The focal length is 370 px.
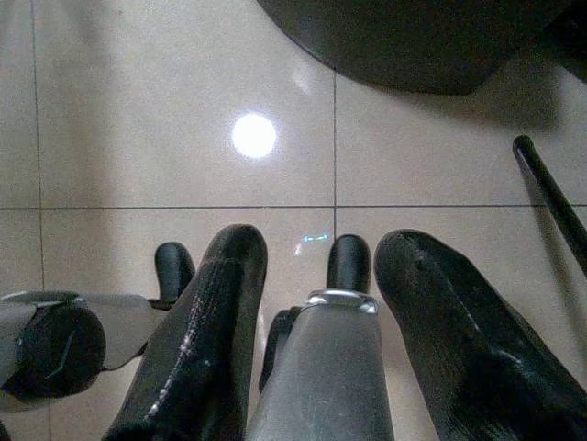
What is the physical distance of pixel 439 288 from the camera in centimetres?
7.0

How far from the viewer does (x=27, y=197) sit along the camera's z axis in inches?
27.19

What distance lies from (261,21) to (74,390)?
59.6cm

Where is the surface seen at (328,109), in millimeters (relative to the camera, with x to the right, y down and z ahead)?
(59, -181, 630)

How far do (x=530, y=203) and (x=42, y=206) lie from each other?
0.859m

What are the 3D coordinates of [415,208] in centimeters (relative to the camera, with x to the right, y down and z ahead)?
(20.3, -1.5, 62.3)

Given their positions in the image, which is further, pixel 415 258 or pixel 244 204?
pixel 244 204

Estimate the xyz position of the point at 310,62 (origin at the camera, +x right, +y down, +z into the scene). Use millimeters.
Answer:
(28, -263, 631)

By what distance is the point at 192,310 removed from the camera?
6.3cm

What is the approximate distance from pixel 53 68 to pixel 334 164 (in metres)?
0.543

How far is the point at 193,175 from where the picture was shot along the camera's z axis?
659mm

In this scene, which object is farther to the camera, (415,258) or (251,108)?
(251,108)

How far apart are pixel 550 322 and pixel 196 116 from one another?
0.688 m

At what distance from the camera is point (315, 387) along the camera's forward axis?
0.540ft

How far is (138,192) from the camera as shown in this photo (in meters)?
0.670

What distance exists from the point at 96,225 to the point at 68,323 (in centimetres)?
39.0

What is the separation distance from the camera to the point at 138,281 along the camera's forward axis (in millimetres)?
666

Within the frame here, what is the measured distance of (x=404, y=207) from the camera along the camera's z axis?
62.4 centimetres

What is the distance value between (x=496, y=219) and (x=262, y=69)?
18.37 inches

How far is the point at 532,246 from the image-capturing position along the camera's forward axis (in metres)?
0.606

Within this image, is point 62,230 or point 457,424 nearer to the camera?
point 457,424
